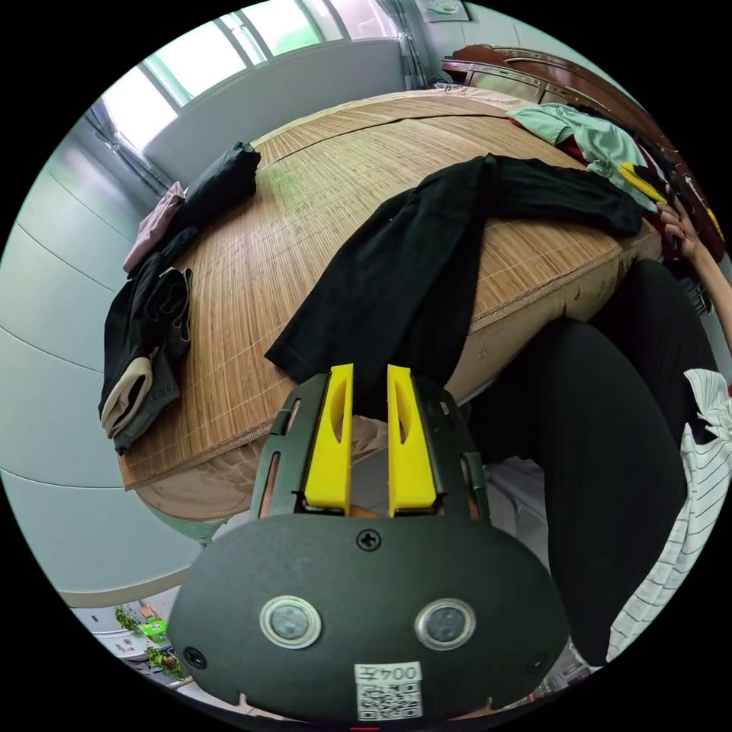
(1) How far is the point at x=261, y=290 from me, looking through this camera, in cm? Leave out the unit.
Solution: 30.8
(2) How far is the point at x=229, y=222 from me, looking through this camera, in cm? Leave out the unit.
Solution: 42.7
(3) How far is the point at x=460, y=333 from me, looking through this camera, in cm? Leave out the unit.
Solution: 21.6
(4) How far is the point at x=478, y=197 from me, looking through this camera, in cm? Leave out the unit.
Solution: 23.0
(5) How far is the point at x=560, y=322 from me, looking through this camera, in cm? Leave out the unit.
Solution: 24.3
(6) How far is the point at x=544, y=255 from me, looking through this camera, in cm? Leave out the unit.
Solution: 22.0
